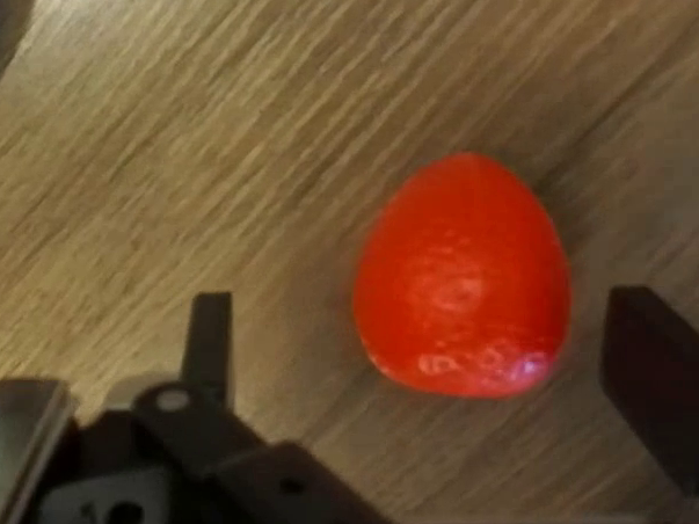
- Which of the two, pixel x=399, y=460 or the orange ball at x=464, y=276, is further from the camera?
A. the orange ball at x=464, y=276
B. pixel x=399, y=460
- B. pixel x=399, y=460
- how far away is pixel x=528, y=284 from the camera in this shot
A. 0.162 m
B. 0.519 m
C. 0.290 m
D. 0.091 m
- A. 0.162 m
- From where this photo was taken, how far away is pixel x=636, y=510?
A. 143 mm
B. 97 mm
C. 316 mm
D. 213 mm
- D. 213 mm
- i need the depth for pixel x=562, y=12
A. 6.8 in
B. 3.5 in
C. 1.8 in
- A. 6.8 in
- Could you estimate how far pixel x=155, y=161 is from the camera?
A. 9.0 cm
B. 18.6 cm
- B. 18.6 cm
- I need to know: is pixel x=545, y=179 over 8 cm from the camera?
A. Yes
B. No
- A. Yes
